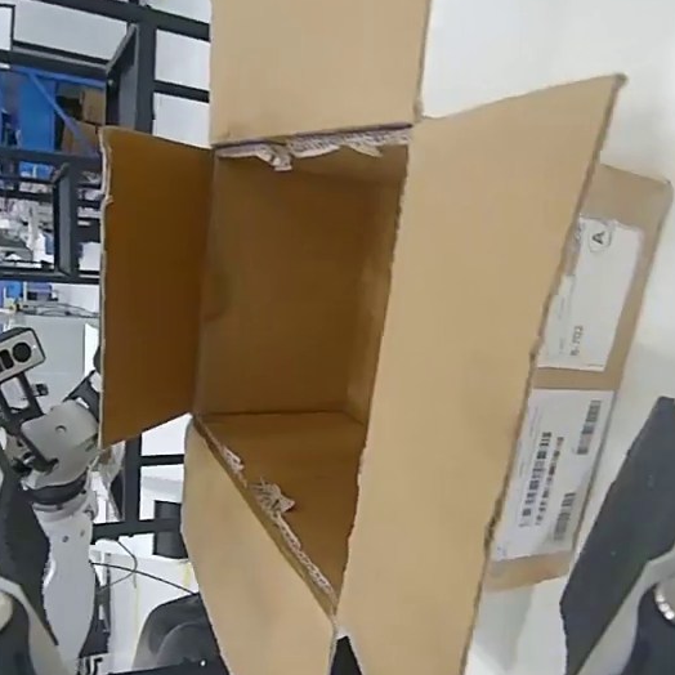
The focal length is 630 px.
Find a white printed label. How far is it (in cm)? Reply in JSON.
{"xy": [571, 455], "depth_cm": 35.0}
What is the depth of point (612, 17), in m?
0.35
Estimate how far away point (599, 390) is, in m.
0.34
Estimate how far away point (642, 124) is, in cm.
33.9
